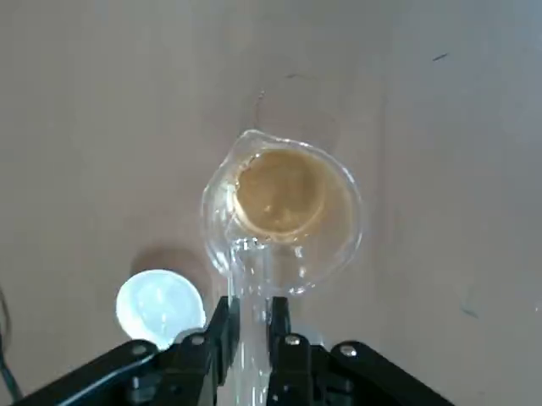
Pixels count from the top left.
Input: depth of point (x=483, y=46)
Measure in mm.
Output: Roughly 227 mm.
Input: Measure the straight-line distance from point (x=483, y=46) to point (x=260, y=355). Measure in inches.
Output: Roughly 9.8 in.
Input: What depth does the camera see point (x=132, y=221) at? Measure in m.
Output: Roughly 0.256 m.
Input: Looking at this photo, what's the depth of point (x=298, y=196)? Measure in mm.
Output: Roughly 237 mm.
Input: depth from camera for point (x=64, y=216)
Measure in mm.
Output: Roughly 256 mm.
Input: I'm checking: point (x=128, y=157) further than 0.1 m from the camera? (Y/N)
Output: Y.
